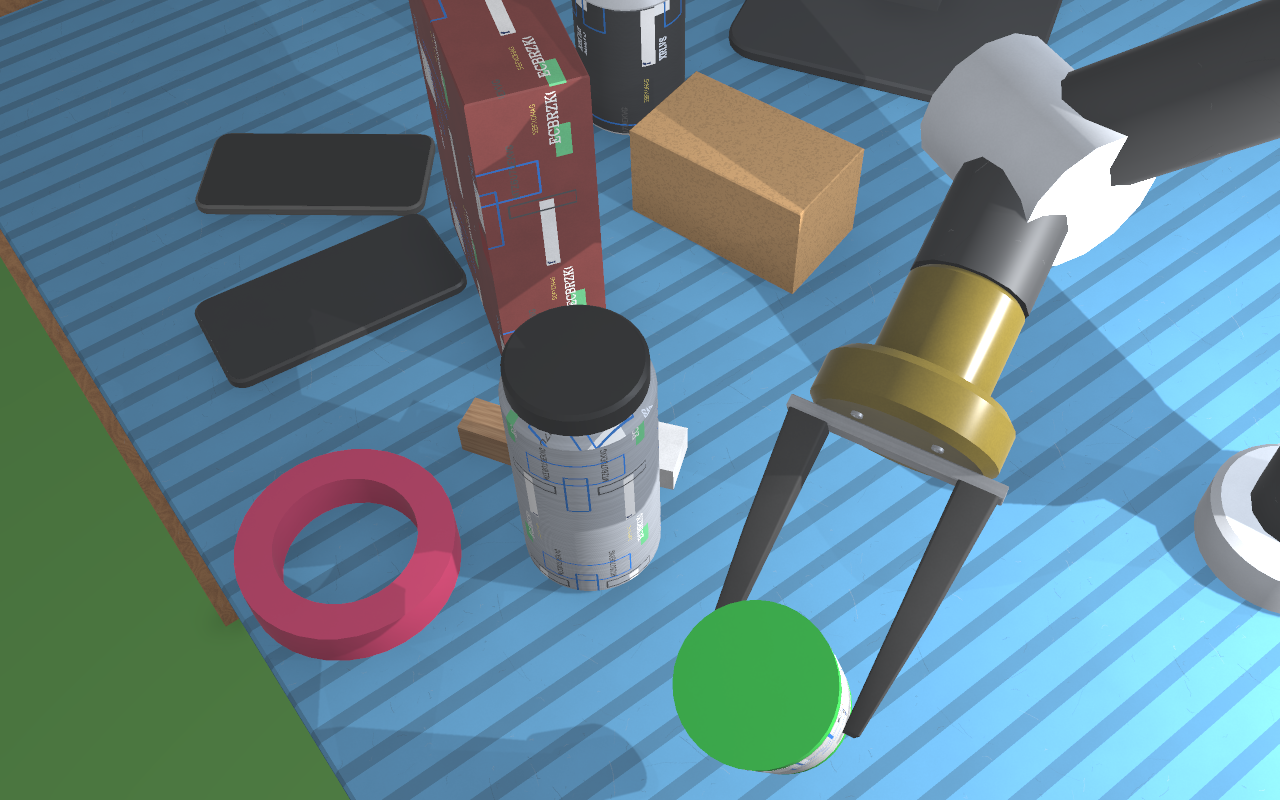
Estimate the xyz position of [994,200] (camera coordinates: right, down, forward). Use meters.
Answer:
(0.142, -0.080, 0.518)

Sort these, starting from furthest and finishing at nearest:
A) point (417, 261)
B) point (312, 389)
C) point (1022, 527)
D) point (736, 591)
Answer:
point (417, 261)
point (312, 389)
point (1022, 527)
point (736, 591)

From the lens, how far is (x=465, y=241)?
791 mm

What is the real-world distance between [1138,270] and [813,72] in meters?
0.269

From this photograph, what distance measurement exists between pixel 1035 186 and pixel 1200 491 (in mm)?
281

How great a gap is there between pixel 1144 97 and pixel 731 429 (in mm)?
311

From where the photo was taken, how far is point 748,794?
610 millimetres

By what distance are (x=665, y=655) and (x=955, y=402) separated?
0.238m

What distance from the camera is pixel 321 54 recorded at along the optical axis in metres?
0.954

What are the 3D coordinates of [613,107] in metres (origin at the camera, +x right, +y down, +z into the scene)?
(-0.018, -0.197, 0.870)

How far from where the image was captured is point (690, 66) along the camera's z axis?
3.067 feet

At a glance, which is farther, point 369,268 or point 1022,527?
point 369,268

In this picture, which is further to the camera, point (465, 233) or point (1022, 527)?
point (465, 233)

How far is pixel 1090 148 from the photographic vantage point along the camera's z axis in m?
0.500

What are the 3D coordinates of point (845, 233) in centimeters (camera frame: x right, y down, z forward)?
(13.1, -10.6, 82.4)

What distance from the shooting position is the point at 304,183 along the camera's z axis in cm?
85.9

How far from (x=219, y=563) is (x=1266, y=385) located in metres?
0.600

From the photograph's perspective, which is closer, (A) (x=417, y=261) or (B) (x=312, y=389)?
(B) (x=312, y=389)

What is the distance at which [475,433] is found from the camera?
715mm

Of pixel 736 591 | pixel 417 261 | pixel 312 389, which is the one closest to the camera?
pixel 736 591

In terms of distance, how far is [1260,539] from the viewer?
646 millimetres

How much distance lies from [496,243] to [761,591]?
0.228 m

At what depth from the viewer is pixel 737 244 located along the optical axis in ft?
2.625
